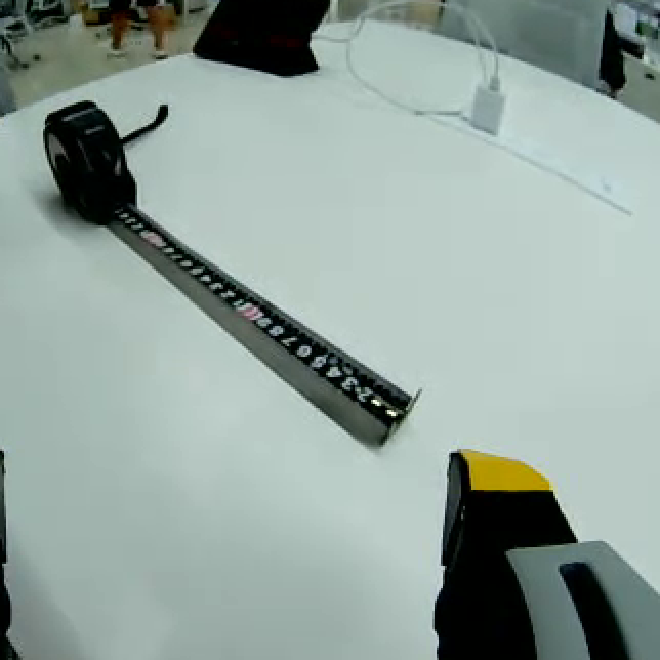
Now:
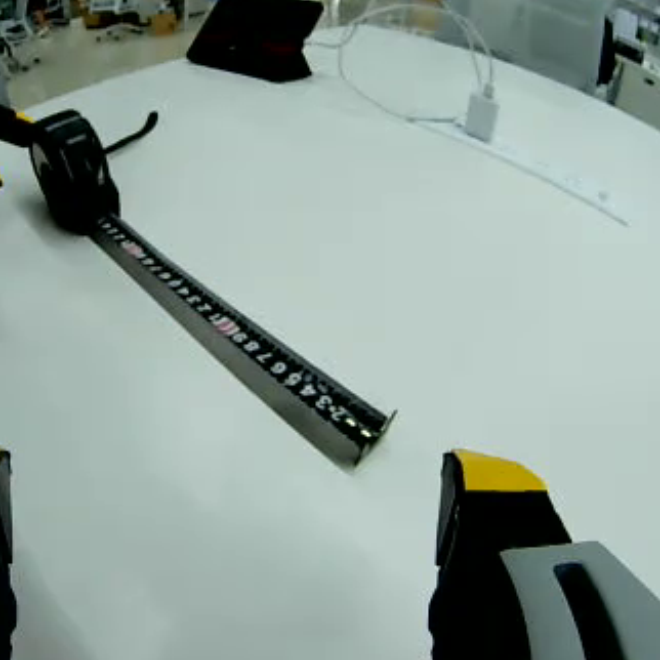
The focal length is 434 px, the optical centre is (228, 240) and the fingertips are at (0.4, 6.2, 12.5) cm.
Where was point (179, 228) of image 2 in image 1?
[196, 217]
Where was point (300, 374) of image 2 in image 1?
[325, 356]
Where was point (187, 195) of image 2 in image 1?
[201, 185]
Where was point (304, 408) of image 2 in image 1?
[331, 390]
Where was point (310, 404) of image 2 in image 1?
[337, 386]
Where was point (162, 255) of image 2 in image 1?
[182, 243]
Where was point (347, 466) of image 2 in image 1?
[373, 445]
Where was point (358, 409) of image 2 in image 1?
[383, 389]
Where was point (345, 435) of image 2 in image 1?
[372, 415]
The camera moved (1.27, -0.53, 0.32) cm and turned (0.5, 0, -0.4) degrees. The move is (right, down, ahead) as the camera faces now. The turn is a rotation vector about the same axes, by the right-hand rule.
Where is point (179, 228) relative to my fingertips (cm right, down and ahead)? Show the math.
Match in image 1: (196, 217)
Lens distortion: small
Without the rotation = (196, 217) rotated by (-0.5, 0, 0.4) degrees = (196, 221)
Parallax in x = 196 - 179 = 17 px
Pixels from centre = 196 - 228 = -32 px
Depth = (focal length · move right - pixels from centre · move ahead) / parallax = (434 · 1.27 - (-32) · 0.32) / 17 = (551.18 - (-10.24)) / 17 = 561.42 / 17 = 33.0 cm
Right of the camera = (x - centre x) · depth / focal length = (179 - 228) · 33.0 / 434 = -3.7 cm
Down from the camera = (y - centre y) · depth / focal length = (228 - 240) · 33.0 / 434 = -0.9 cm
Offset = (right, down, depth) - fingertips = (-3.7, -0.9, 33.0) - (0.4, 6.2, 12.5) = (-4.1, -7.1, 20.5) cm
Is that point where the fingertips would close? no
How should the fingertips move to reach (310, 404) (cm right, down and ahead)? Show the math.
Match in image 1: (337, 386)
Lens distortion: too large to triangulate
Depth ≈ 18.9 cm
Right of the camera ≈ 3.8 cm
Down from the camera ≈ 7.6 cm
Offset = (right, down, depth) - fingertips = (3.8, 7.6, 18.9) - (0.4, 6.2, 12.5) = (3.4, 1.4, 6.4) cm
Is that point where the fingertips would close? no
